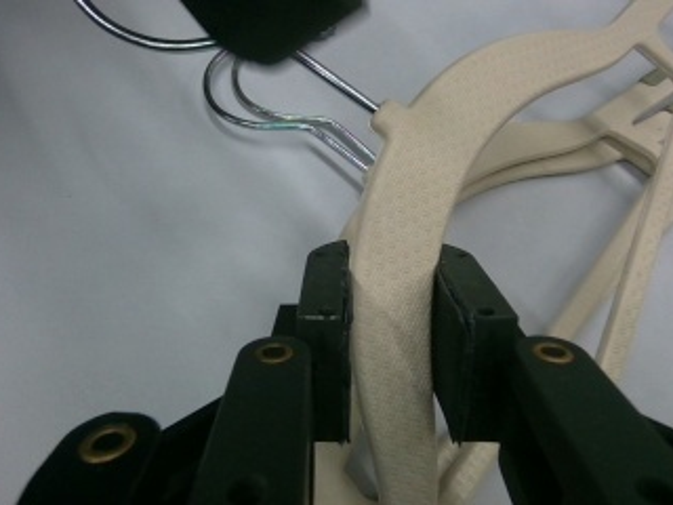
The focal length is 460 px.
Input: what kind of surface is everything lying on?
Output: A plain, pale grey-white surface.
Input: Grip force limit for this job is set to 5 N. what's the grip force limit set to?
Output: 5 N
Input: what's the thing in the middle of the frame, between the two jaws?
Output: It's a beige clothes hanger with a textured surface.
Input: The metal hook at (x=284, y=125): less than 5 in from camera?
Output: No
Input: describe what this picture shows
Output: A black gripper has its jaws on either side of a beige hanger, with more beige hangers and metal hooks lying on a pale surface.
